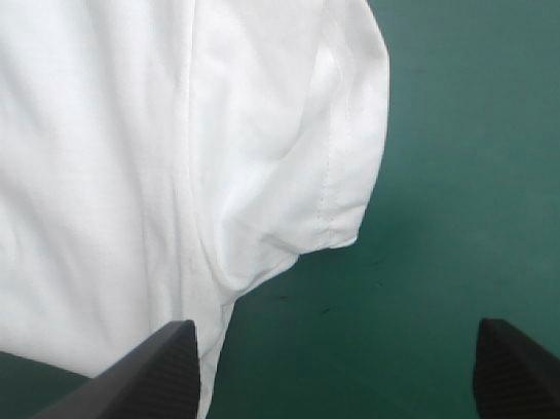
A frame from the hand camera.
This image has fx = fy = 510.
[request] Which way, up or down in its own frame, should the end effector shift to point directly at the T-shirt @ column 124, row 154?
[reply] Up
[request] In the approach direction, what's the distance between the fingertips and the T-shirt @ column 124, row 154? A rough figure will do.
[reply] 9 centimeters
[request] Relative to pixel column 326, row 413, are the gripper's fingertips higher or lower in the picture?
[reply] Higher
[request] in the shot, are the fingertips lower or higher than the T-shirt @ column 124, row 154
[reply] Lower
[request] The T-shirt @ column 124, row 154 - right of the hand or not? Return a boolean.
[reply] False
